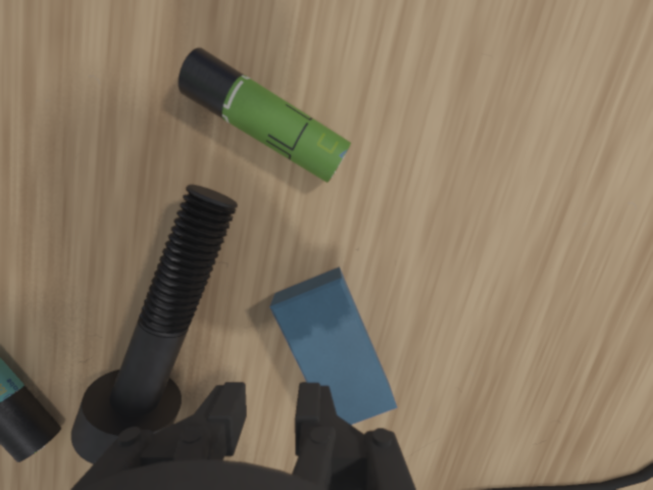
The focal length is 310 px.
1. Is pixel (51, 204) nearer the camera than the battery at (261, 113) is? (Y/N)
N.
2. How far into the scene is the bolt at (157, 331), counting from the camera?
0.119 metres.
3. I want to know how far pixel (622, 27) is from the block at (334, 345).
0.173 metres.
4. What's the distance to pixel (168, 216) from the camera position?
0.138 metres.
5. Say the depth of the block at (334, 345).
0.132 metres.
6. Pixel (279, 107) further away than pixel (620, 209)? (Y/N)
N.
